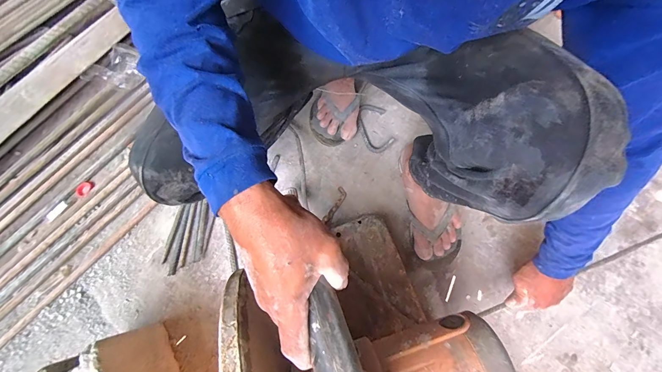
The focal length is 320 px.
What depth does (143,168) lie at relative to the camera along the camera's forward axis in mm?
417

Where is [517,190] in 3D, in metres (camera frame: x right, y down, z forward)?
(0.146, 0.003, 0.249)

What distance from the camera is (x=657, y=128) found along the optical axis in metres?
0.292

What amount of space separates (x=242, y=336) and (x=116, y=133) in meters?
0.654

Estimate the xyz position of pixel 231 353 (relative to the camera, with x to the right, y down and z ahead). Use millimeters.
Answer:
(-84, 143, 272)

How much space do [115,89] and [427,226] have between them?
0.758 meters

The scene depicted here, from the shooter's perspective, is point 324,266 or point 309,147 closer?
point 324,266

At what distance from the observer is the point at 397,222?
2.247 feet

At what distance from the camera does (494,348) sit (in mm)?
339

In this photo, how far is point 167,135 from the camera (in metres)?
0.415

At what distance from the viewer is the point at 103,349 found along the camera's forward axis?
45.5cm

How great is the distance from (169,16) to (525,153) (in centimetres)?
28.4

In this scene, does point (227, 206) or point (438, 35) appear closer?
point (227, 206)

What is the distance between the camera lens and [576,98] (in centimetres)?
21.9

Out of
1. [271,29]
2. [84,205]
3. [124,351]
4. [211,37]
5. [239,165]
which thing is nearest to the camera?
[239,165]

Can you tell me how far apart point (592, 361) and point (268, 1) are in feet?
2.774

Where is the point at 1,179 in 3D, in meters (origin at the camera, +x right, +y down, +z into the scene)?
(-0.712, -0.015, 0.690)

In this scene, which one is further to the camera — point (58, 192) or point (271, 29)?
point (58, 192)

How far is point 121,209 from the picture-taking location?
680 mm

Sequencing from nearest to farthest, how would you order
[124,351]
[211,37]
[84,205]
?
[211,37], [124,351], [84,205]

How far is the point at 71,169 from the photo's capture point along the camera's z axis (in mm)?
700

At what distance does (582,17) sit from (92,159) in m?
0.868

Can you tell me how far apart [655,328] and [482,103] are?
2.363ft
